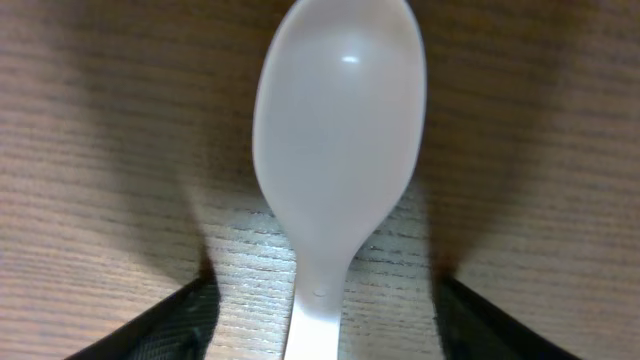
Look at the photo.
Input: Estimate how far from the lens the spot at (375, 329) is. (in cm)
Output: around 10.3 centimeters
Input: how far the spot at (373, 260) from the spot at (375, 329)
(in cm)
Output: around 2.9 centimeters
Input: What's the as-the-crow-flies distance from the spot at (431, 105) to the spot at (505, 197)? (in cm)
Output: around 3.2 centimeters
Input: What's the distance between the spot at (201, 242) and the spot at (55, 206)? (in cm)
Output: around 3.8 centimeters
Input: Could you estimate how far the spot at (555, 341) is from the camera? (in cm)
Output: around 10.5 centimeters
